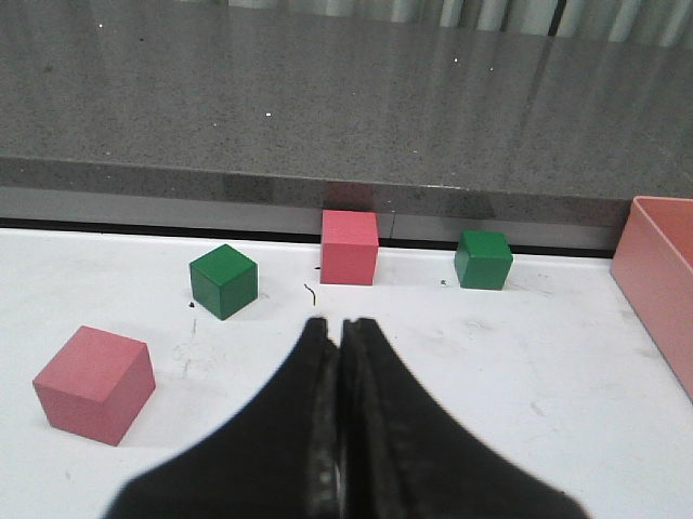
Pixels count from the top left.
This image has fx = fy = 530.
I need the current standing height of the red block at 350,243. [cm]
6.2
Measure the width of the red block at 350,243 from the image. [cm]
5.8
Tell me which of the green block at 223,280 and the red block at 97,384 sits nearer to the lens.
red block
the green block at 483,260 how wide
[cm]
6.4
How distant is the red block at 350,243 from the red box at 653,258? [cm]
31.9
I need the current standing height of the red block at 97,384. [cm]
5.9
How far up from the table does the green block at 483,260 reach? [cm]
5.0
